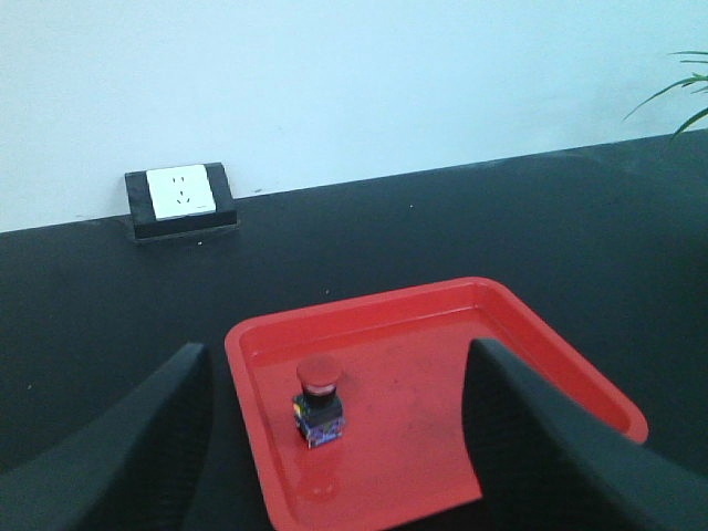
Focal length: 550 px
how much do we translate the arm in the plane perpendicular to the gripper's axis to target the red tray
Right 4.8 cm, down 27.3 cm
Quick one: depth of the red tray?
~45.8 cm
